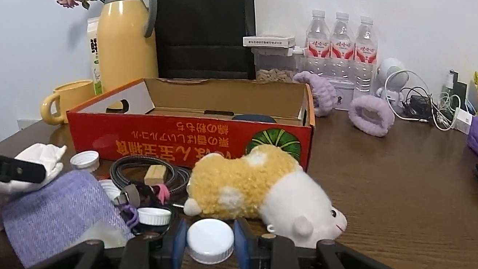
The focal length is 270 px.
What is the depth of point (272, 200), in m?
0.204
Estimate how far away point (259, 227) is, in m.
0.229
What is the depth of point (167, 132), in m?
0.300
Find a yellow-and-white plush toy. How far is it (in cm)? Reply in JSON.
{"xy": [260, 192], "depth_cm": 21.4}
